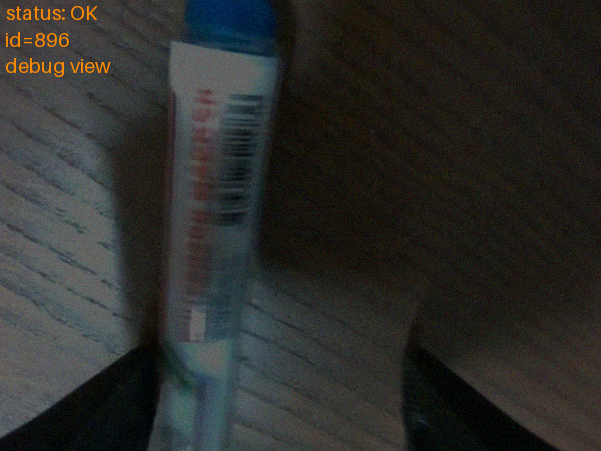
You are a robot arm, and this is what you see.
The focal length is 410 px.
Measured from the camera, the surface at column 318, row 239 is 8.2 centimeters away.
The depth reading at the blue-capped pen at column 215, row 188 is 6.7 centimeters.
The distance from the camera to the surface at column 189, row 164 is 6.5 centimeters.
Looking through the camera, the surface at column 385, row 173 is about 7.8 centimeters away.
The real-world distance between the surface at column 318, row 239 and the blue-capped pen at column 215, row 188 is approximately 2.5 centimeters.
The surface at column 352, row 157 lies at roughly 7.6 centimeters from the camera.
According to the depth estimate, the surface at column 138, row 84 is 6.8 centimeters from the camera.
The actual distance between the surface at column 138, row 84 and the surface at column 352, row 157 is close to 4.0 centimeters.
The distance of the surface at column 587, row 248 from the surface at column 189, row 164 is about 8.2 centimeters.
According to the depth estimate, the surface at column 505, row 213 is 8.3 centimeters from the camera.
